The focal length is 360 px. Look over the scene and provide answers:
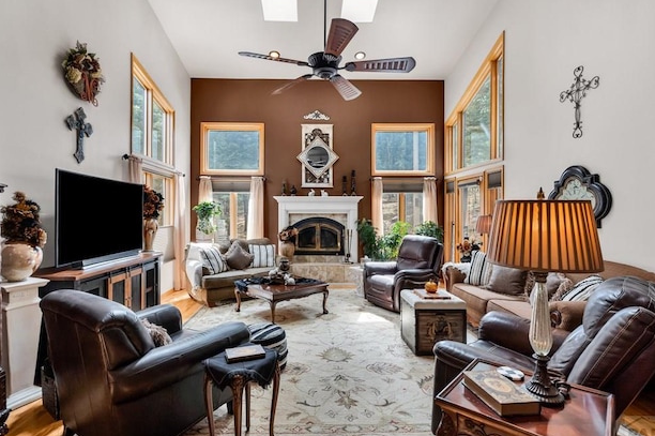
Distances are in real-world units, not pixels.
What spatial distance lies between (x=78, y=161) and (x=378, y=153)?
565cm

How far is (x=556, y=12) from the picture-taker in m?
3.93

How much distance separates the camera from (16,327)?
2490 millimetres

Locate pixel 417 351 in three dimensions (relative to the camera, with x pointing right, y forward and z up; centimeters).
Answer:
(87, 349, -129)

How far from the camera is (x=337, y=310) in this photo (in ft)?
16.9

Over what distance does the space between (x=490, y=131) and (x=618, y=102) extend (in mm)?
2470

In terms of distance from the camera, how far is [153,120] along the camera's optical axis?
232 inches

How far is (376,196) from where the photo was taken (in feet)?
25.1

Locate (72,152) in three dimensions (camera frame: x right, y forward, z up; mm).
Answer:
(-2464, 3440, 630)

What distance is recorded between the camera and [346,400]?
106 inches

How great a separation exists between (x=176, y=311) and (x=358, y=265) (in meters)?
4.66

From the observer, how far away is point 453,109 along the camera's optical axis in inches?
281

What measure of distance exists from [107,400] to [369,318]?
339cm

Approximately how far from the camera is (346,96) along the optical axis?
193 inches

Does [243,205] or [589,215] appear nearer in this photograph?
[589,215]

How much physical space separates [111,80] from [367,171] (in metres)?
4.98

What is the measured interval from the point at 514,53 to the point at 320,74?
2.67m

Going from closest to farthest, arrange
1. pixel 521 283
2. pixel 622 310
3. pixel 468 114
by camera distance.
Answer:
pixel 622 310 < pixel 521 283 < pixel 468 114

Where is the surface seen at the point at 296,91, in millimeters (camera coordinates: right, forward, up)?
(-648, 7604, 2683)

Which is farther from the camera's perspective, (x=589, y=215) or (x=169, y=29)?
(x=169, y=29)

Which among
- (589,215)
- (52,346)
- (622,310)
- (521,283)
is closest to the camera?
(589,215)

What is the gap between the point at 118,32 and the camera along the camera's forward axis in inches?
168
